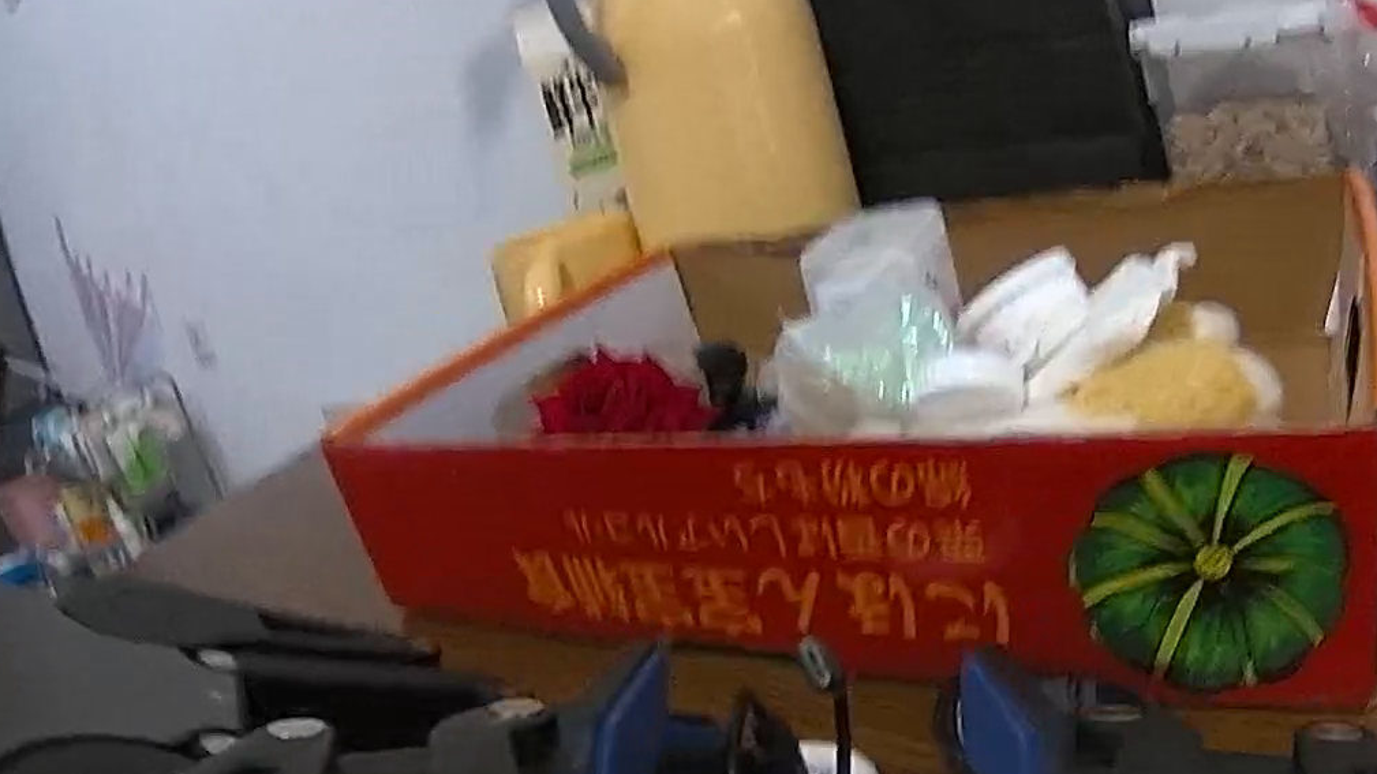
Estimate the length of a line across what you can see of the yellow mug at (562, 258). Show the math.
True size ≈ 9.4 cm
Edges: (496, 287), (634, 229)
Size in the image = sqrt((634 - 496)^2 + (287 - 229)^2) = 150 px
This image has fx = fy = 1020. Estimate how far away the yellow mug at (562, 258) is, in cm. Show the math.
Distance from the camera = focal length * true size / size in the image = 1020 * 9.4 / 150 = 63.9 cm
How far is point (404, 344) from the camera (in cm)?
124.8
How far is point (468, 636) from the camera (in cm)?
33.0
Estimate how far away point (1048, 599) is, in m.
0.219
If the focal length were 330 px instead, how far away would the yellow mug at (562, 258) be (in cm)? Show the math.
Distance from the camera = focal length * true size / size in the image = 330 * 9.4 / 150 = 20.7 cm
